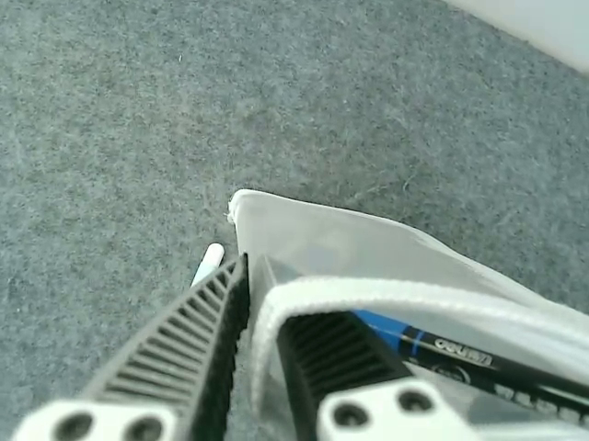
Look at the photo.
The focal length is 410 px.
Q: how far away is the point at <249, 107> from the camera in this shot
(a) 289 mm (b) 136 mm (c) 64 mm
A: (a)
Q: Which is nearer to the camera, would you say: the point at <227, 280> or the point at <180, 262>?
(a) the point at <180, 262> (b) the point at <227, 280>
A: (b)
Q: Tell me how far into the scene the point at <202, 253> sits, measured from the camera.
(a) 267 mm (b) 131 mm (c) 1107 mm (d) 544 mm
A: (a)
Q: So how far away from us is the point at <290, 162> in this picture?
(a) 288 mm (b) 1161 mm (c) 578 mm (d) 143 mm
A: (a)
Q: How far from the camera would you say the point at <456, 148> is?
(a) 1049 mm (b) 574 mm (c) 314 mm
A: (c)
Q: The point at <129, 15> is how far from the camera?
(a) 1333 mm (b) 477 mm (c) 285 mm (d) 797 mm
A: (c)
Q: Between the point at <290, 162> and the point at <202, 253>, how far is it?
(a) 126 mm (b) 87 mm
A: (b)
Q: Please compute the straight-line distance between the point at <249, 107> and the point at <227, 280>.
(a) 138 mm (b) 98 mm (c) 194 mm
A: (c)
